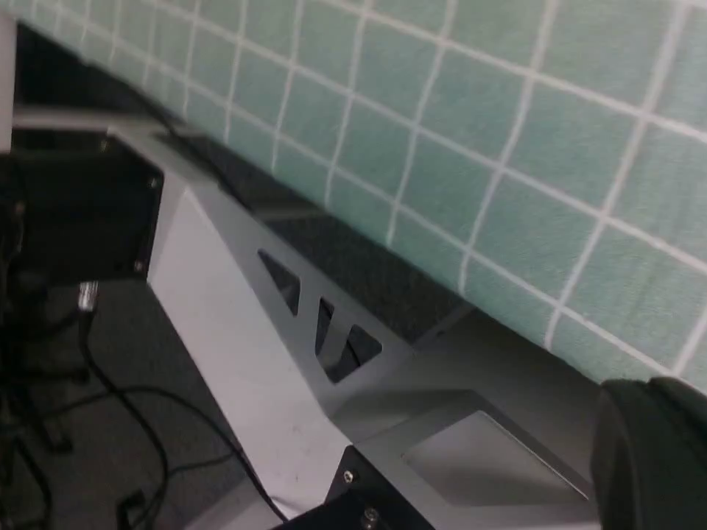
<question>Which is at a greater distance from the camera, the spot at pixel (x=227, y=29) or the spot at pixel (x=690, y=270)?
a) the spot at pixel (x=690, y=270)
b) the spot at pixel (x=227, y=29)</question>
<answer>b</answer>
